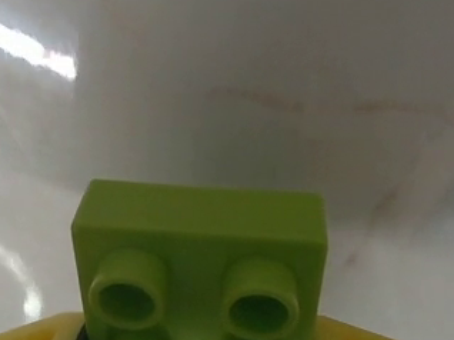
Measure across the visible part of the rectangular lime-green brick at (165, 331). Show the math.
True size: about 3.1 cm
Edge pixels: (87, 331), (311, 331)
Size in pixels = 311 - 87 = 224 px
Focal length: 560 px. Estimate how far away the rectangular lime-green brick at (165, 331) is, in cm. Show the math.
Distance = focal length * true size / size in pixels = 560 * 3.1 / 224 = 7.8 cm
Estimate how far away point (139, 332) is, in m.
0.079
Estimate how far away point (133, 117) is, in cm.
10.0
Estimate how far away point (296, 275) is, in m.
0.072
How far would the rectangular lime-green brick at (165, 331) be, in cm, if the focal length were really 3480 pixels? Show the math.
Distance = focal length * true size / size in pixels = 3480 * 3.1 / 224 = 48.2 cm
